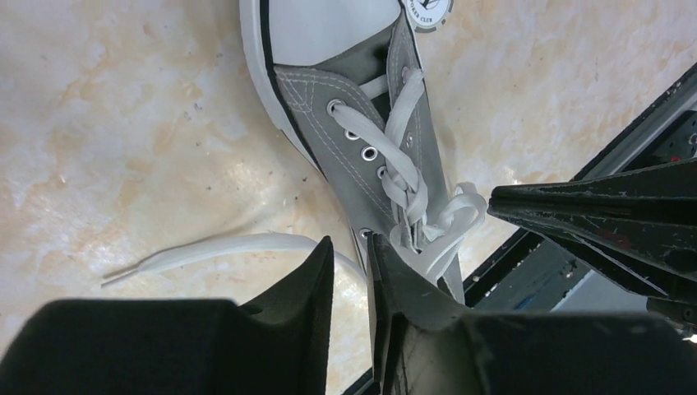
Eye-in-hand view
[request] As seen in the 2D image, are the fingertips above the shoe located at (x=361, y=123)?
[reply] no
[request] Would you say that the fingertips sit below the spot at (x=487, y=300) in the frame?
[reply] no
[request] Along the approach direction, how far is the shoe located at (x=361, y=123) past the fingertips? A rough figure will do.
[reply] about 5 centimetres
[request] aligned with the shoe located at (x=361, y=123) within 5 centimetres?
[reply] yes
